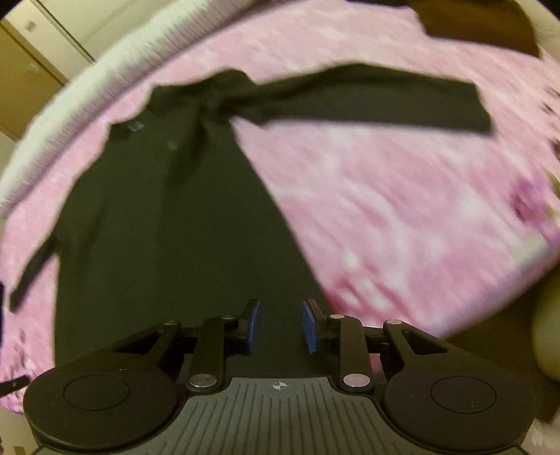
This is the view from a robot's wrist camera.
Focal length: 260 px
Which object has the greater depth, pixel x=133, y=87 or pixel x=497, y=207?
pixel x=133, y=87

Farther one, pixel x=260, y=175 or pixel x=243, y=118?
pixel x=243, y=118

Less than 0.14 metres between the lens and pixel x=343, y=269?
no

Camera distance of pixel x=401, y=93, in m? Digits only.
0.267

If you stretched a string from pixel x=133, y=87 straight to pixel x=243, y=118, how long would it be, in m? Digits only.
0.559

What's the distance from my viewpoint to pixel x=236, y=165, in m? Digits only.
0.314

